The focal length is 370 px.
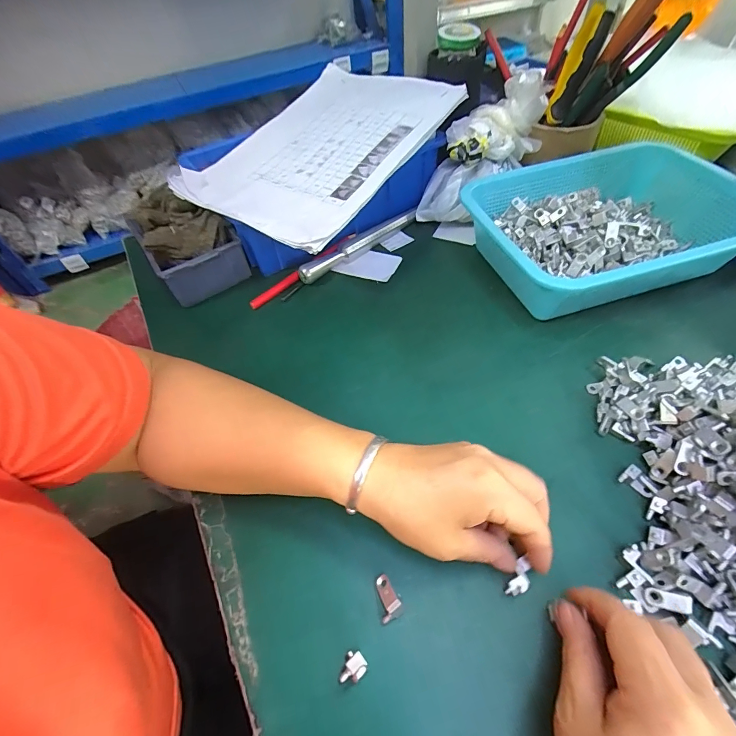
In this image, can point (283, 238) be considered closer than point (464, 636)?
No

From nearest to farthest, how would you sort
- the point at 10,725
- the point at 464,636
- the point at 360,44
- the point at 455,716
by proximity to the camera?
the point at 10,725, the point at 455,716, the point at 464,636, the point at 360,44

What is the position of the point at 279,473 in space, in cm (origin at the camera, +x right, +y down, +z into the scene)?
(-5.8, 7.0, 24.0)

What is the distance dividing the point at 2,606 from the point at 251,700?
0.138 metres

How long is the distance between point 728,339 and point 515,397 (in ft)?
0.699

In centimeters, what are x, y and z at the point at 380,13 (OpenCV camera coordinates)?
(5.0, -140.6, 144.9)

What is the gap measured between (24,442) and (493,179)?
0.453 meters

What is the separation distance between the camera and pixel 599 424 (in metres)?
0.295

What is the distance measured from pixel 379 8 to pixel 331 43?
323 mm

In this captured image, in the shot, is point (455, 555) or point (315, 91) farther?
point (315, 91)

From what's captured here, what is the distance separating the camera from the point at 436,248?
18.50 inches

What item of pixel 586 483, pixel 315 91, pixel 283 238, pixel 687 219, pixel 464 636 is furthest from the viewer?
pixel 315 91

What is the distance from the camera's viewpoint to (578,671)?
18.4 cm

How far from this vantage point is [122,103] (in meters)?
1.657

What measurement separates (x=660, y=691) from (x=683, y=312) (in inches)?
13.59

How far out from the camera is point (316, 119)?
18.16 inches

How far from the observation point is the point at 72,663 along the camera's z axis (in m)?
0.177

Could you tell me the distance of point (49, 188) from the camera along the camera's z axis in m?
2.111

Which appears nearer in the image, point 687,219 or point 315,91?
point 687,219

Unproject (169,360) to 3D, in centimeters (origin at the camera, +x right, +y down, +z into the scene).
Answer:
(-15.2, -0.6, 28.1)

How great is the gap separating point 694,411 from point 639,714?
197 millimetres

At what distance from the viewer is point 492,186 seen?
0.407m

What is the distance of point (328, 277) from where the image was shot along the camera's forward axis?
1.447 ft
